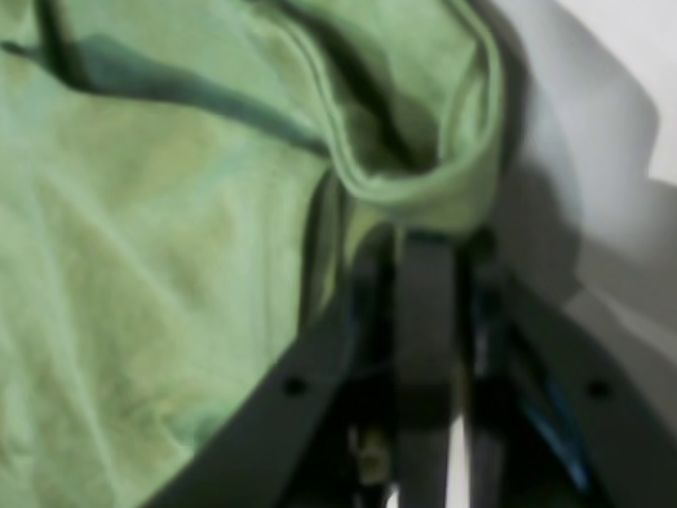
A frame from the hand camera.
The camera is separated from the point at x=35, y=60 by 17.8cm.
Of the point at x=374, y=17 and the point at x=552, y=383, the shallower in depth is the point at x=552, y=383.
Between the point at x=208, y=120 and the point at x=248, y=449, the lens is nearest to the point at x=248, y=449.
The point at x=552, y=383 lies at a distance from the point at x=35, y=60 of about 14.7cm.
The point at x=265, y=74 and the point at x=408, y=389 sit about 7.2cm from each other.
